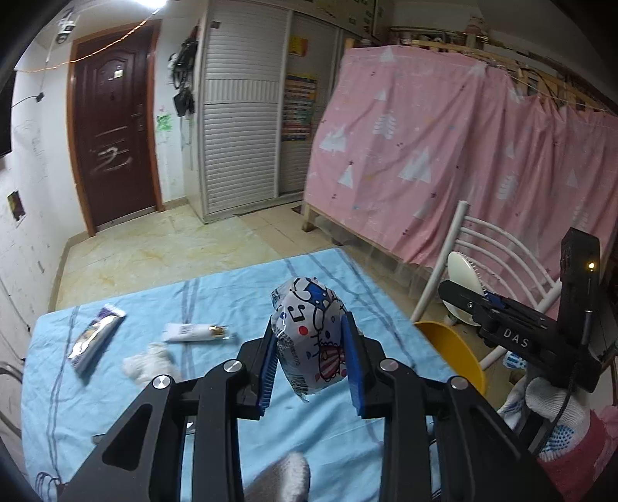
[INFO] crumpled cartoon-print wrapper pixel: (311, 336)
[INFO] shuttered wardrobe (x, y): (241, 116)
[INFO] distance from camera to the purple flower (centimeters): purple flower not found
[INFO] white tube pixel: (195, 332)
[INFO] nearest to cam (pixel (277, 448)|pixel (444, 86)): pixel (277, 448)
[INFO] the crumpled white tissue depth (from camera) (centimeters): 17.8
